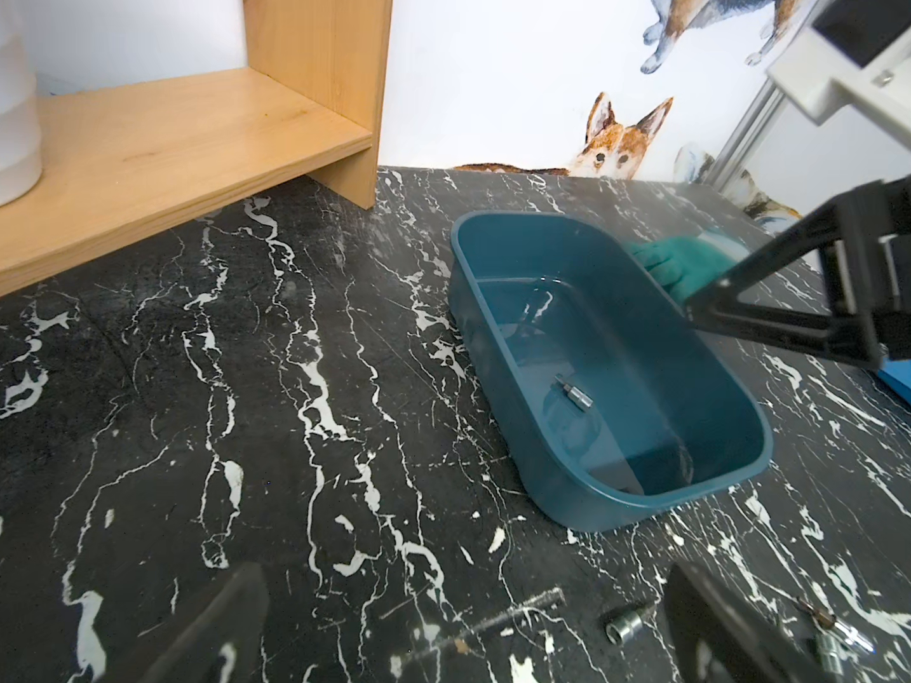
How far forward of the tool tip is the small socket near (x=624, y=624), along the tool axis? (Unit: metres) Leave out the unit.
0.078

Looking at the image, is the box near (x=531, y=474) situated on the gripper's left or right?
right

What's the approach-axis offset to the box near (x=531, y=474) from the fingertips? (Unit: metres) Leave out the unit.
0.130

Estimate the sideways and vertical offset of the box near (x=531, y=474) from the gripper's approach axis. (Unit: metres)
0.037 to the right; 0.091 down

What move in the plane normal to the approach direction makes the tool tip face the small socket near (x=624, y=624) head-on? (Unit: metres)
0.083 to the right; 0.141 down

